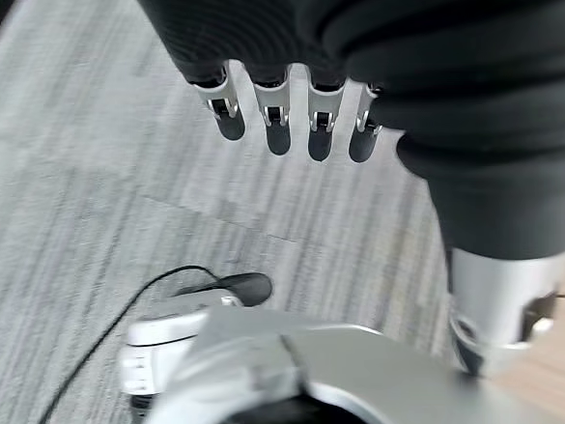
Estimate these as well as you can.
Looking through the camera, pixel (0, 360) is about 51.4 cm away.
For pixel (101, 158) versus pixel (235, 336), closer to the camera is pixel (235, 336).
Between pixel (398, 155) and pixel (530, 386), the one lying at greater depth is pixel (530, 386).
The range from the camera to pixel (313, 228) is 63.8 cm.
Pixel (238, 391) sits 8.3 cm from the camera.
